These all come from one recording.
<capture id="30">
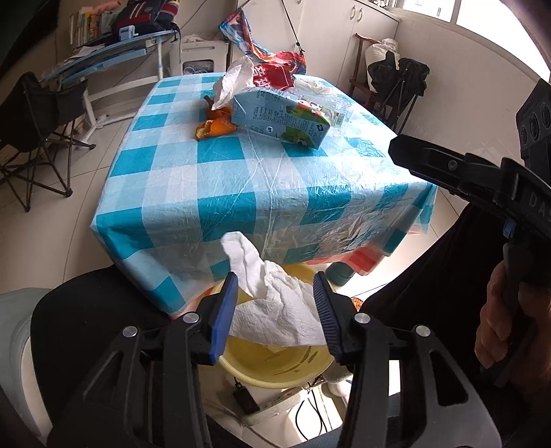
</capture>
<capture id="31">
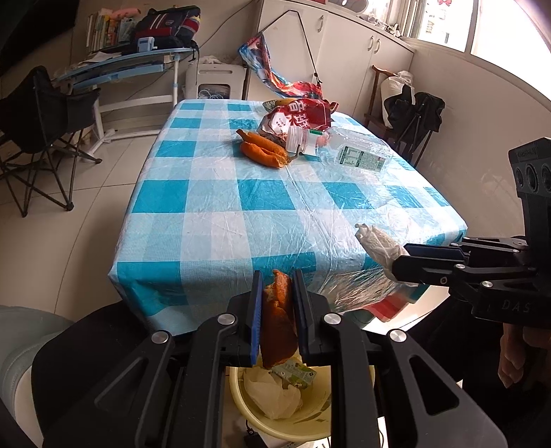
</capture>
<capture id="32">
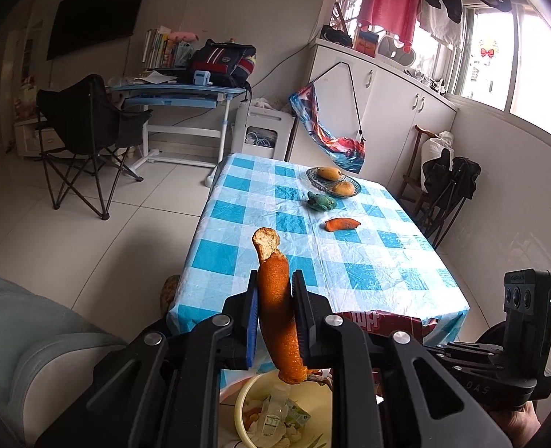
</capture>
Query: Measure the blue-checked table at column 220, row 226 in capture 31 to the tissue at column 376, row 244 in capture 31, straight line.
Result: 12.9 centimetres
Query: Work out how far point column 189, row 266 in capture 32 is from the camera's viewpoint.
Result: 26.4 centimetres
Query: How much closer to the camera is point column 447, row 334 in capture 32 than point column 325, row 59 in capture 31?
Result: 76.4 centimetres
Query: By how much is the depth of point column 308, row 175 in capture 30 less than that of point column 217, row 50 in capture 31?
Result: 83.9 centimetres
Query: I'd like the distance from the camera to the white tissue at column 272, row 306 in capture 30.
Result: 12.7 centimetres
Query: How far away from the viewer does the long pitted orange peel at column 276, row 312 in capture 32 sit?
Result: 10.5 centimetres
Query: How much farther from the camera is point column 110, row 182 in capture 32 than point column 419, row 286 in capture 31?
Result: 74.5 centimetres
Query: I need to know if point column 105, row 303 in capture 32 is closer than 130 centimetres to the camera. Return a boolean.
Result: true
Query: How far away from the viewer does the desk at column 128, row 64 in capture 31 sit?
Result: 69.2 centimetres
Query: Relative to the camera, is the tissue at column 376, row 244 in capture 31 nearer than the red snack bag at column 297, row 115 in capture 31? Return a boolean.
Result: true
